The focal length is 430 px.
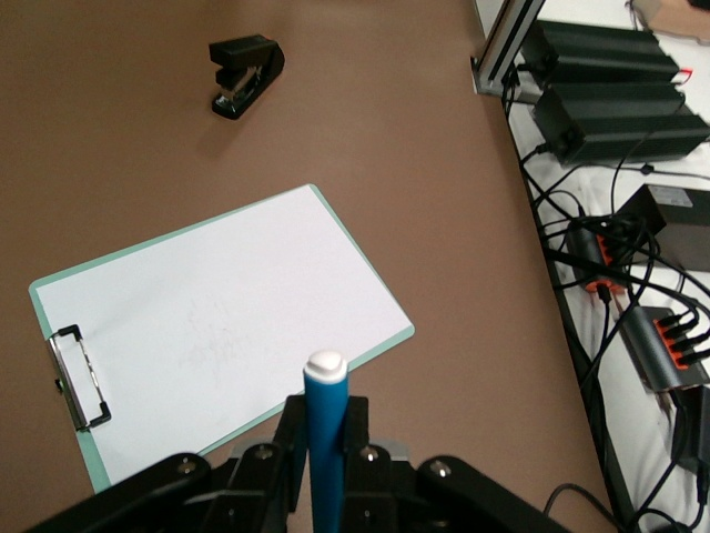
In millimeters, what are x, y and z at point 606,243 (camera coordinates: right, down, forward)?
(306, -30, 525)

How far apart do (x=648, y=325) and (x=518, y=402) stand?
0.616ft

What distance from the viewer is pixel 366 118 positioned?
0.606 m

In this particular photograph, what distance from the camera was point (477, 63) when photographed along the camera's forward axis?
708 mm

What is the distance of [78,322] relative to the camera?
390 millimetres

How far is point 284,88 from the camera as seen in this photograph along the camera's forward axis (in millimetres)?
609

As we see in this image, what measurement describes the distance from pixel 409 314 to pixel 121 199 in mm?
339

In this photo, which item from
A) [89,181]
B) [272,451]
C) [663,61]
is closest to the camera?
[272,451]

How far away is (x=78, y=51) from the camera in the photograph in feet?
1.876

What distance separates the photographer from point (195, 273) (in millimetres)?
436

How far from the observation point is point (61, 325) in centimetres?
38.5

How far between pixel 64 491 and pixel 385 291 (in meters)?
0.325

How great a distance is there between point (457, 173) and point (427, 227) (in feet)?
0.357

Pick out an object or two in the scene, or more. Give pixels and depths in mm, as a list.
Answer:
- bright-blue marker [326,443]: 147 mm

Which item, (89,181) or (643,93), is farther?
(643,93)

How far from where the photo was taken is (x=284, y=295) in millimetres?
441

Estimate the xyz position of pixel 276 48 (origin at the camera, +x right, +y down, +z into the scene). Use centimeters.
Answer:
(-11.1, -30.1, 58.3)

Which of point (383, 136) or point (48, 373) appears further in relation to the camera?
point (383, 136)
